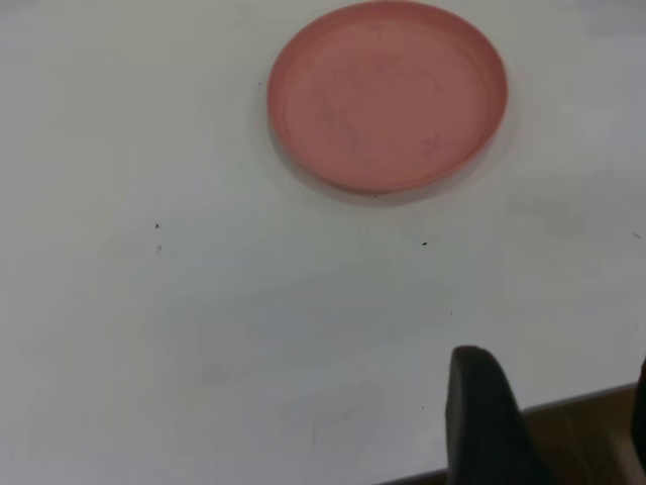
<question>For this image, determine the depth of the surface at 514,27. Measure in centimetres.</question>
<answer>56 cm</answer>
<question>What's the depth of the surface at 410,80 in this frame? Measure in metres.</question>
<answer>0.54 m</answer>
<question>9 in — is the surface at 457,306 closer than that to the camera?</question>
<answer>No</answer>
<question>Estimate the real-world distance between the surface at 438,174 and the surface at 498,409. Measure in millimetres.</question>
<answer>408 mm</answer>
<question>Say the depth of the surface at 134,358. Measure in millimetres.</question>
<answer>444 mm</answer>
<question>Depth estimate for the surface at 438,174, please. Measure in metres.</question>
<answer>0.49 m</answer>
